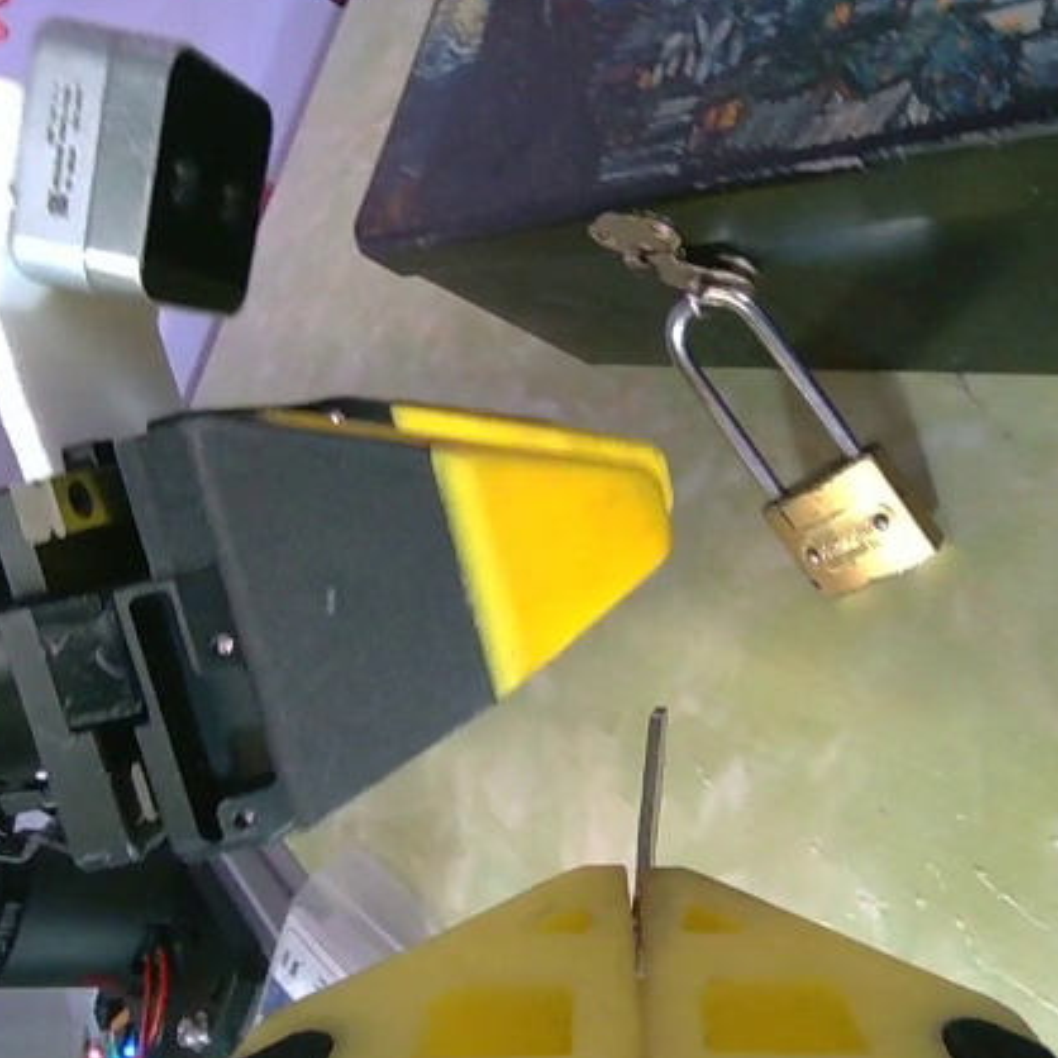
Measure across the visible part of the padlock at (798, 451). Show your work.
True size ≈ 7.3 cm
Endpoints: (683, 294), (890, 576)
Size in the image = √((890 − 683)² + (576 − 294)²) = 350 px
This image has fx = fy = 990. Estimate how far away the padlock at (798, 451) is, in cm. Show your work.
Depth = focal length × true size / size in the image = 990 × 7.3 / 350 = 20.6 cm
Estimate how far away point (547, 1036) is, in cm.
7.0
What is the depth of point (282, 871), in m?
0.378
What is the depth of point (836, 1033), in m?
0.069
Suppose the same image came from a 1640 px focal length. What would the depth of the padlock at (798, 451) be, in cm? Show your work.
Depth = focal length × true size / size in the image = 1640 × 7.3 / 350 = 34.2 cm
